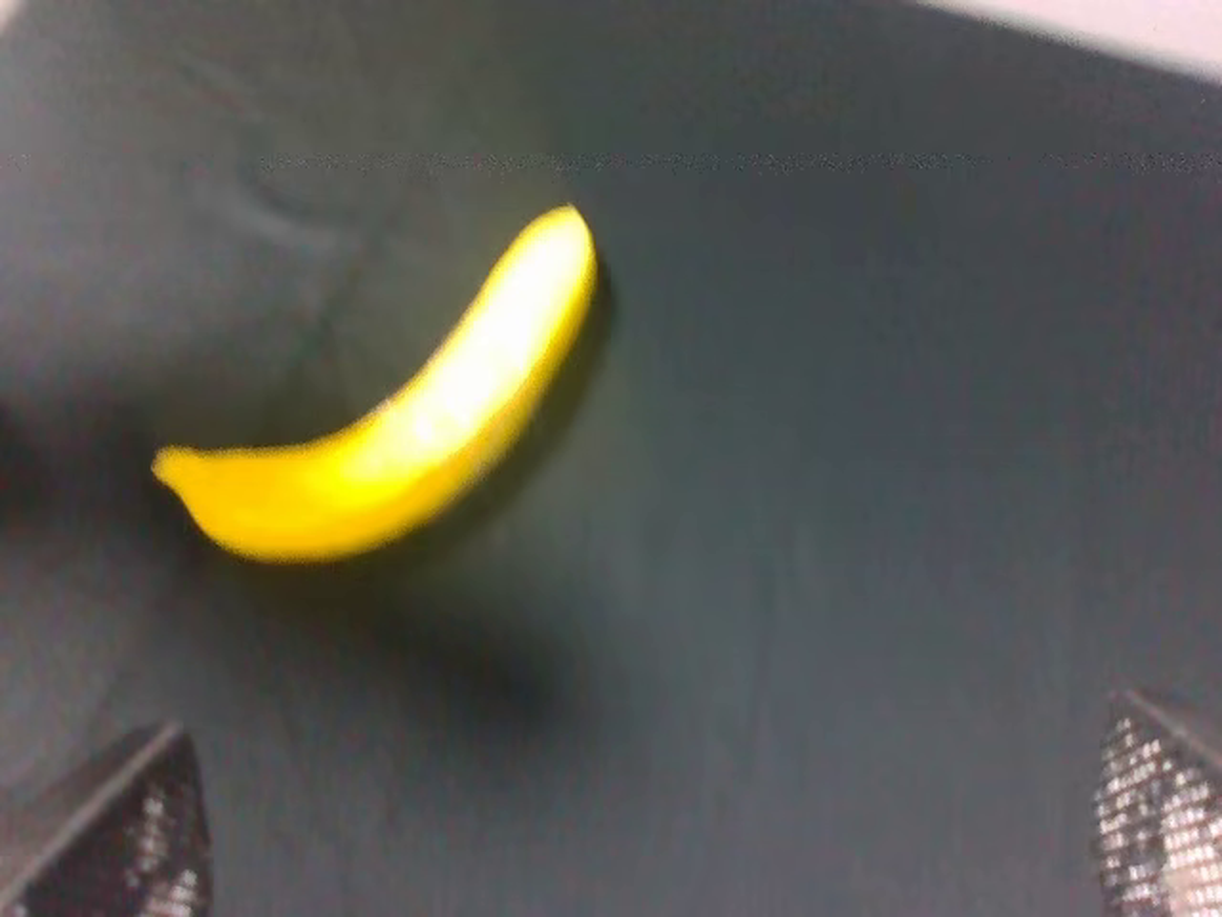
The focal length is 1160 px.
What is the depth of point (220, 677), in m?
0.398
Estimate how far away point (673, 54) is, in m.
0.551
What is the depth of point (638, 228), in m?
0.500
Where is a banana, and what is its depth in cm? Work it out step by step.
Pixel: (392, 430)
Opposite edges: (210, 539), (591, 303)
Size in the image = sqrt((591 - 210)^2 + (539 - 303)^2) = 448 px
True size: about 17.3 cm
Distance = focal length * true size / size in the image = 1160 * 17.3 / 448 = 44.8 cm
